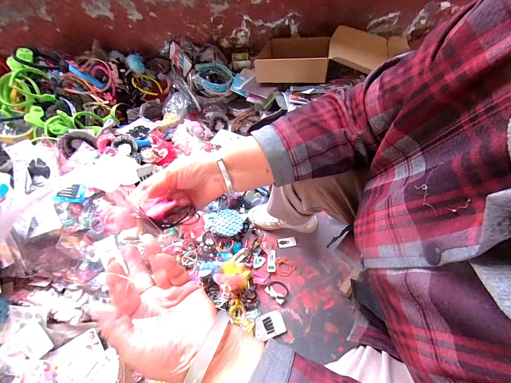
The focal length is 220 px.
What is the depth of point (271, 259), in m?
0.74
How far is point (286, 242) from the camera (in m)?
0.77
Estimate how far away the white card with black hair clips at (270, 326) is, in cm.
65.6
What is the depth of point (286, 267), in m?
0.72
